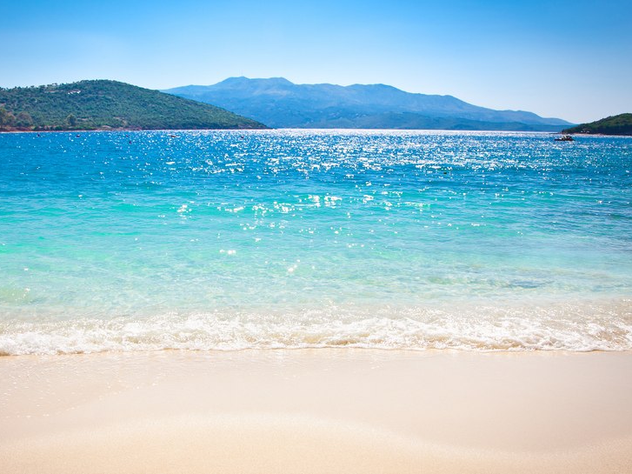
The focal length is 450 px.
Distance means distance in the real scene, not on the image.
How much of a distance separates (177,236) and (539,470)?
12.0 meters

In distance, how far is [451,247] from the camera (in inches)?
538

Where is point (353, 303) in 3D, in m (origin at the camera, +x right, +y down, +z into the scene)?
(0.67, 1.25, 8.42)

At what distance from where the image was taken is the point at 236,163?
5422 centimetres

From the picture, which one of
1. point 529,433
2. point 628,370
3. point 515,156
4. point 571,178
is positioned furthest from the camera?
point 515,156

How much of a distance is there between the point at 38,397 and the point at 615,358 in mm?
7498

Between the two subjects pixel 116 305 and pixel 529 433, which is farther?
pixel 116 305

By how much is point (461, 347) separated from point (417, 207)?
1596 centimetres

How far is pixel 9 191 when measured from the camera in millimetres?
24498

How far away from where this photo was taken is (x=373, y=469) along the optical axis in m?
4.03

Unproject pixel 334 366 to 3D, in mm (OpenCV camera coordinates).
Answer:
(222, 1717, 5969)

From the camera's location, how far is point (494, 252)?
1321 cm

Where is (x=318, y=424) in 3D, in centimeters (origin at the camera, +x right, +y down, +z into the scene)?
(1, 193, 462)

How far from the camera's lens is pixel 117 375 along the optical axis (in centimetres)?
539

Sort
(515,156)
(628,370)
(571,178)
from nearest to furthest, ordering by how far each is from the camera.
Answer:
1. (628,370)
2. (571,178)
3. (515,156)

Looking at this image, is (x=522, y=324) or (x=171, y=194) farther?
(x=171, y=194)

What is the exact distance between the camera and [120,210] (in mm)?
18806

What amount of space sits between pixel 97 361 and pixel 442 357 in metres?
4.74

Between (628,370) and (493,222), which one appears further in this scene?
(493,222)

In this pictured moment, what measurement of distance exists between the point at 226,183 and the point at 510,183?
2180cm

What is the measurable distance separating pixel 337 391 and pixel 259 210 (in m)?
15.1

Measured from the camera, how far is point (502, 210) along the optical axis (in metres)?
22.2

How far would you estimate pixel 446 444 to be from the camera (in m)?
4.47
